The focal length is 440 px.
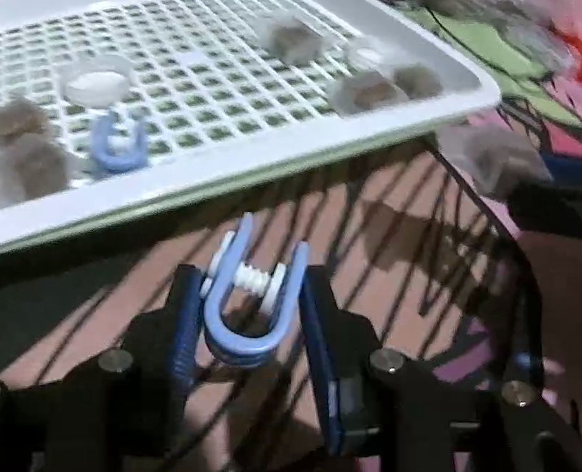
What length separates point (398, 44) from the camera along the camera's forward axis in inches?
11.55

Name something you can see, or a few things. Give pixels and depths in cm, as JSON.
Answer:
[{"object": "pale blue U-shaped plastic clip", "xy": [242, 349], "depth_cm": 10.5}]

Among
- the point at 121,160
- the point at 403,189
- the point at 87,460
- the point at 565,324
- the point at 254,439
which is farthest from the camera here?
the point at 403,189

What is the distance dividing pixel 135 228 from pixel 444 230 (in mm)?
143

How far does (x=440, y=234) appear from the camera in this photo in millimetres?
204

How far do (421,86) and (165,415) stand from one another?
0.750ft

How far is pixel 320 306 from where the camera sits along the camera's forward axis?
0.11 m

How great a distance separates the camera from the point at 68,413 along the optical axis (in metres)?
0.06

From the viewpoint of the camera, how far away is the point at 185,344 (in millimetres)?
94

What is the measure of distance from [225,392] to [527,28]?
1.436 feet

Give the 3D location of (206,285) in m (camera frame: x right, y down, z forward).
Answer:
(-0.022, 0.014, 0.117)

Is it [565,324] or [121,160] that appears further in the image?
[565,324]

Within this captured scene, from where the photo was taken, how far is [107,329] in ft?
0.48

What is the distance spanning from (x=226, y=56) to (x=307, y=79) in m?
0.05

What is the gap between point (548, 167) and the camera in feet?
0.50

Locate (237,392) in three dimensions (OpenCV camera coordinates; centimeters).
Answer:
(-1.7, 5.4, 14.3)

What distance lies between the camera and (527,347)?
16.8 cm

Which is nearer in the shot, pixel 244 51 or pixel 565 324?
pixel 565 324
